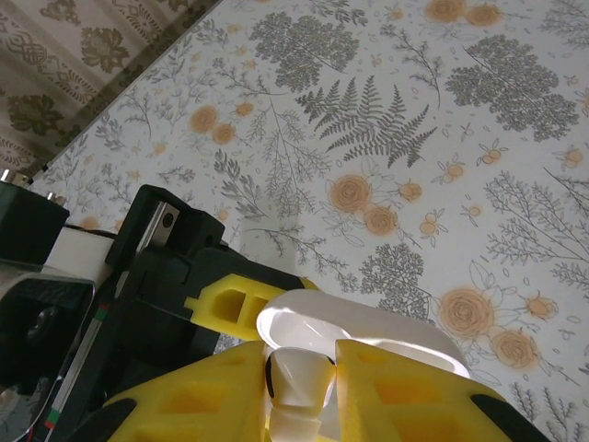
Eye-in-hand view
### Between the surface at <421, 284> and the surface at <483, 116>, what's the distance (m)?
roughly 0.173 m

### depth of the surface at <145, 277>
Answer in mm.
The surface at <145, 277> sits about 124 mm away.

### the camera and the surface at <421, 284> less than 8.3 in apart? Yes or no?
No

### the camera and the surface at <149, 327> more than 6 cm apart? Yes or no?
Yes

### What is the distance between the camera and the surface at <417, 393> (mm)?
72 mm.

